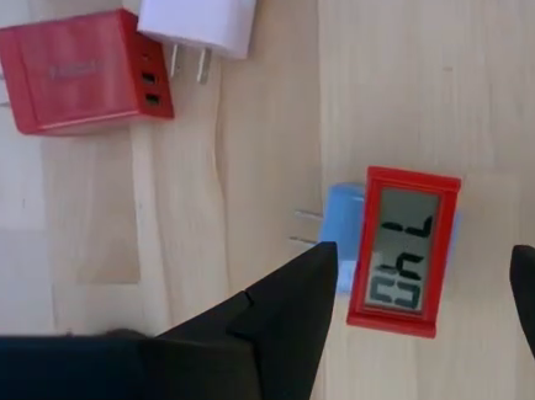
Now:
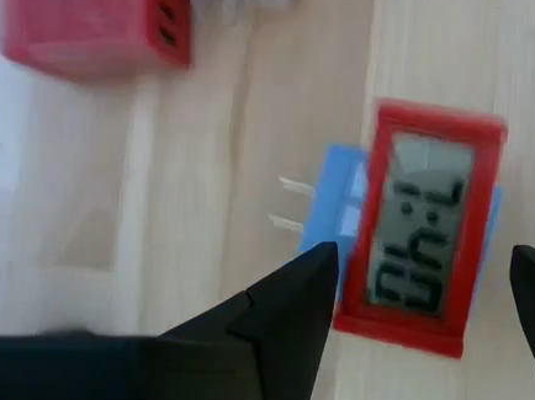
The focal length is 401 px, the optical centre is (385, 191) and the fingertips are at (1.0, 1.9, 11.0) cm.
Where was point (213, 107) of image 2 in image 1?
[199, 146]
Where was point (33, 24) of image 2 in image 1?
[42, 109]
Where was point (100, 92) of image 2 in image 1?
[99, 141]
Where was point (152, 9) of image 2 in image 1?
[137, 83]
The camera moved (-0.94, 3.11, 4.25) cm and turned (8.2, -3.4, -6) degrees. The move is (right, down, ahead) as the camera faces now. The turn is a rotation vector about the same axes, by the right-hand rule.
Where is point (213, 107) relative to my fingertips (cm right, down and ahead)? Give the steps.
Same point in image 1: (199, 146)
Lens distortion: small
With the camera's turn undone = (199, 146) rotated by (-8.2, 3.4, 6) degrees = (231, 187)
Shift in y = 187 - 107 = 80 px
Pixels from centre = 187 - 191 = -4 px
Depth = (focal length × move down - pixels from centre × move ahead) / shift = (401 × 3.11 - (-4) × 4.25) / 80 = (1247.11 - (-17)) / 80 = 1264.11 / 80 = 15.8 cm
Right of the camera = (x - centre x) × depth / focal length = (213 - 385) × 15.8 / 401 = -6.8 cm
Down from the camera = (y - centre y) × depth / focal length = (107 - 191) × 15.8 / 401 = -3.3 cm
Offset = (right, down, depth) - fingertips = (-6.8, -3.3, 15.8) - (1.0, 1.9, 11.0) = (-7.8, -5.2, 4.8) cm
Between the fingers? no
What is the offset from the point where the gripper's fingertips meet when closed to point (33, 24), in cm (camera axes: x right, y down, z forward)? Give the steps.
Same point in image 1: (42, 109)
Lens distortion: small
With the camera's turn undone = (42, 109) rotated by (-8.2, 3.4, 6) degrees = (95, 138)
Shift in y = 138 - 24 = 114 px
Pixels from centre = 138 - 191 = -53 px
Depth = (focal length × move down - pixels from centre × move ahead) / shift = (401 × 3.11 - (-53) × 4.25) / 114 = (1247.11 - (-225.25)) / 114 = 1472.36 / 114 = 12.9 cm
Right of the camera ≈ -11.5 cm
Down from the camera ≈ -5.5 cm
Offset = (right, down, depth) - fingertips = (-11.5, -5.5, 12.9) - (1.0, 1.9, 11.0) = (-12.5, -7.4, 1.9) cm
Between the fingers? no
